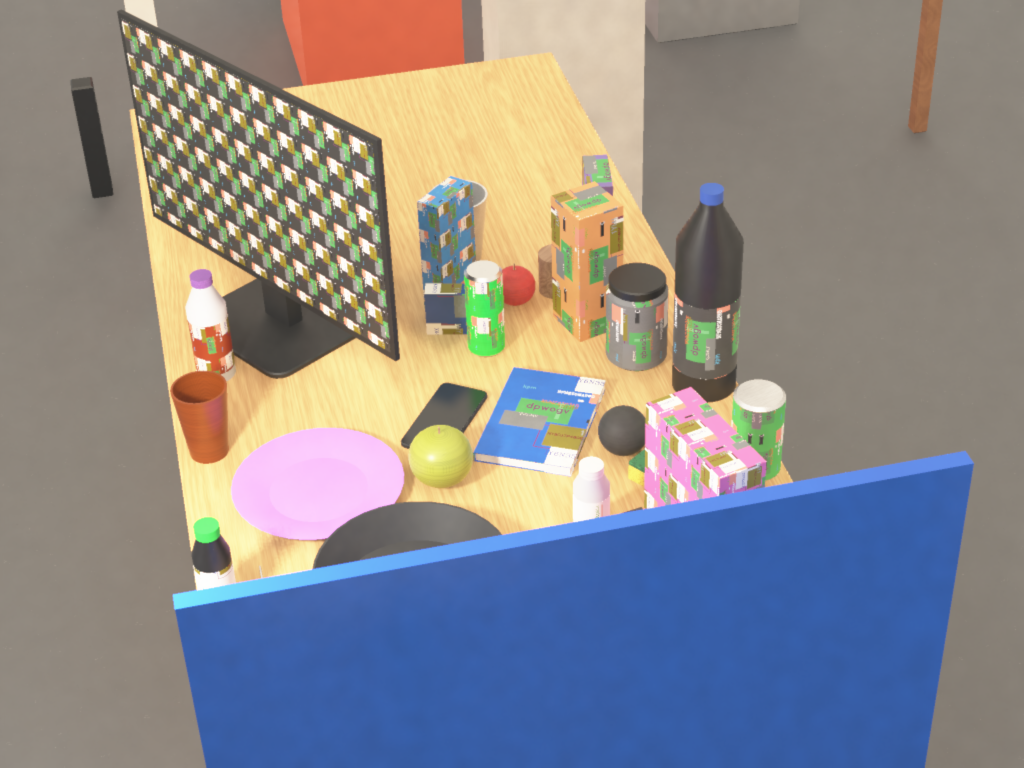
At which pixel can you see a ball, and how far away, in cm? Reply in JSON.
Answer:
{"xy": [622, 430], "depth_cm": 232.3}

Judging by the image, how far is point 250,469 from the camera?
2346 mm

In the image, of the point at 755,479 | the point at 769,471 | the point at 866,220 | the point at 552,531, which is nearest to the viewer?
the point at 552,531

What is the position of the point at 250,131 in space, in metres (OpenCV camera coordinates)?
(-0.350, -0.338, 2.418)

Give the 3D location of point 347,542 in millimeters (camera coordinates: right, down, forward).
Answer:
(-201, 194, 2208)

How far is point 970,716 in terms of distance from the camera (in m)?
2.789

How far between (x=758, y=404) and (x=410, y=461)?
0.446 meters

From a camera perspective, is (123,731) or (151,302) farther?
(151,302)

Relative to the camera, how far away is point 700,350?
7.876 feet

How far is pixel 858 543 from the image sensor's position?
180.8 cm

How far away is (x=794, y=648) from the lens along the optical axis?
187.8 cm

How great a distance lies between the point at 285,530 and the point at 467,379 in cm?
39.0

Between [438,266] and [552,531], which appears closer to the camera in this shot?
[552,531]

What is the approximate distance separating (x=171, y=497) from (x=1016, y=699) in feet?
4.920

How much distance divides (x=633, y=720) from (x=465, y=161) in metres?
1.332

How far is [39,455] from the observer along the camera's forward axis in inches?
132.66

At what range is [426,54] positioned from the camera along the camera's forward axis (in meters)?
4.405

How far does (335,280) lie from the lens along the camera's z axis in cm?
243.5
